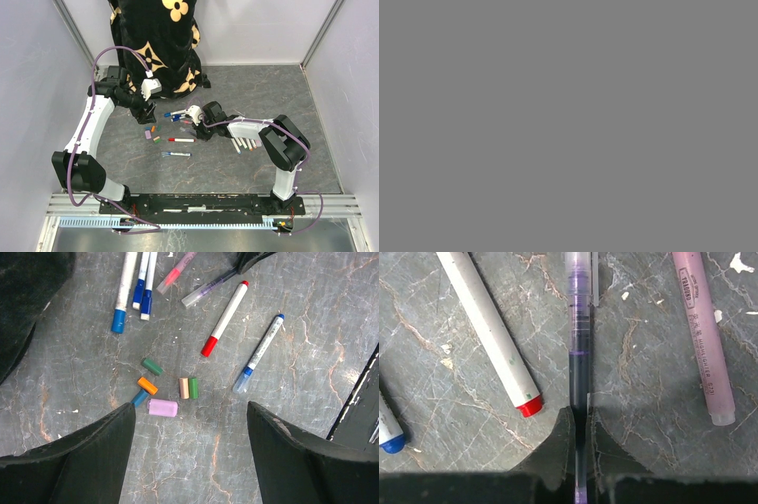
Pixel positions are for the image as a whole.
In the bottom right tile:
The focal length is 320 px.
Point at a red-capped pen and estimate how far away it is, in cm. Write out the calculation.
Pixel: (481, 311)
Opposite edges: (465, 311), (491, 298)
Size in pixels = sqrt((491 - 465)^2 + (311 - 298)^2) = 29 px
True size: about 1.3 cm
Depth = focal length * true size / size in pixels = 320 * 1.3 / 29 = 14.3 cm
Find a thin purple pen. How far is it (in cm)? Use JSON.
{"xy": [579, 348], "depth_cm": 14.1}
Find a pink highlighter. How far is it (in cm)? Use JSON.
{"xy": [701, 318], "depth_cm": 13.3}
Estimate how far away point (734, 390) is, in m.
0.148
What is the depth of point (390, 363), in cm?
15.8
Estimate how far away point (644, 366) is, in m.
0.149
